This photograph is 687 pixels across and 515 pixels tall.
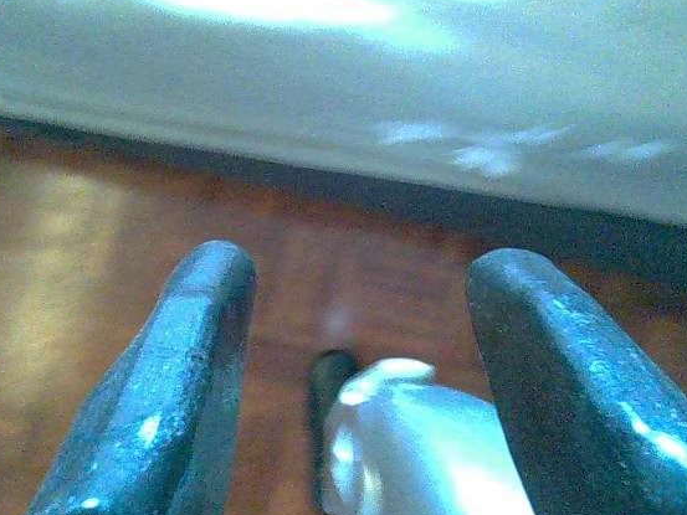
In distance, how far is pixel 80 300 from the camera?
0.653 meters

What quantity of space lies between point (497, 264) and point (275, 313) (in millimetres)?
587

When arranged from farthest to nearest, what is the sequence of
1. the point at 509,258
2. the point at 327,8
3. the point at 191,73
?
the point at 191,73 → the point at 327,8 → the point at 509,258

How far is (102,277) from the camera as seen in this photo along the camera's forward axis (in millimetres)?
654

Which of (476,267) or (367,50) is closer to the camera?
(476,267)

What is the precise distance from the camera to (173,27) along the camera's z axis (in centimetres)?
29.0

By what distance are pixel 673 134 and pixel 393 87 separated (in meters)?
0.164

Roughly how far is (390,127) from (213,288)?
29.2 cm

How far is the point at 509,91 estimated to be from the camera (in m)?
0.287

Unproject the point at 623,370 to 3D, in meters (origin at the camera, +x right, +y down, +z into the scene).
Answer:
(0.035, 0.014, 0.064)

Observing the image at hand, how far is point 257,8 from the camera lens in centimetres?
27.5

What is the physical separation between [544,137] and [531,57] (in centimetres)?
6.9

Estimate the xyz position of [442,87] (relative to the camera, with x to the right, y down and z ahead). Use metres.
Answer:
(0.058, -0.100, 0.294)

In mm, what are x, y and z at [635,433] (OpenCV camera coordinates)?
(33, 20, 58)

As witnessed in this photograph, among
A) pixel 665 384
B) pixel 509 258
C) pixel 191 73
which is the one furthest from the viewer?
pixel 191 73

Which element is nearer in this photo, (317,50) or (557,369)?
(557,369)

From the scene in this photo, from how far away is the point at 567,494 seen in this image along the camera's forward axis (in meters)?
0.070

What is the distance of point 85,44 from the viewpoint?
1.049ft

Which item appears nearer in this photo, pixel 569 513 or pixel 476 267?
pixel 569 513

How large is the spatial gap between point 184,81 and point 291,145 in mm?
103

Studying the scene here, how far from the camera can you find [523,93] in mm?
287

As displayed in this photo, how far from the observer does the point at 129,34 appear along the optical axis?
302mm

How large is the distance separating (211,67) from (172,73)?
0.112 feet
